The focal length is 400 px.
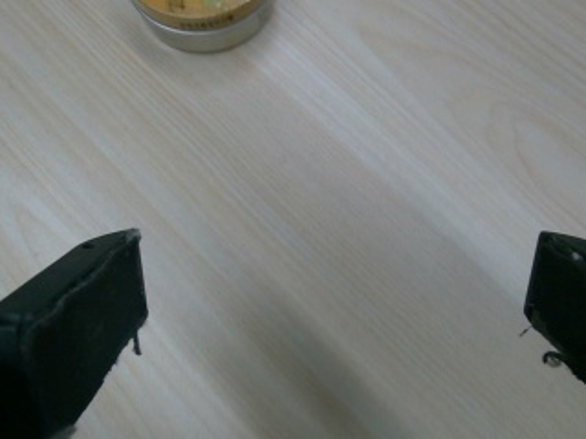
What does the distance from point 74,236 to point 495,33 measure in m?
0.22

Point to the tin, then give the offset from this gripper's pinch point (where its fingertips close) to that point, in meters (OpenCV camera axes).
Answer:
(200, 21), offset (-0.052, -0.094, 0.064)

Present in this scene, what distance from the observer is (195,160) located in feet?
0.59

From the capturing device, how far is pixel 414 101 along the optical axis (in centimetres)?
18.9

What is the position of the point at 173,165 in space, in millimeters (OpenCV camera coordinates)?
(-54, -24, 179)

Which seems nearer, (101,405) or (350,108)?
(101,405)

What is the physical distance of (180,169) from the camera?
0.18 metres

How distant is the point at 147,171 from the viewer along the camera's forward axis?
178 mm

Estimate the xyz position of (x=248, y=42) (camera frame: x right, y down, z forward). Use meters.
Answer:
(-0.022, -0.087, 0.196)

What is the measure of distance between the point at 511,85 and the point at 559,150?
3.9 cm

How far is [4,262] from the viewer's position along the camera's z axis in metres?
0.17

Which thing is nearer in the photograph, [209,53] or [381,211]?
[381,211]

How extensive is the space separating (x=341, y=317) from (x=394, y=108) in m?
0.10

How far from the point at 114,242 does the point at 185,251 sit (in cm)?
8.7

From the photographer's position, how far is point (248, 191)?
17.6 cm

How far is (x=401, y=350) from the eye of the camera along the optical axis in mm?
159

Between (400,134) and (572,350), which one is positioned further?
(400,134)

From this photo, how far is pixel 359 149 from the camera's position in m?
0.18
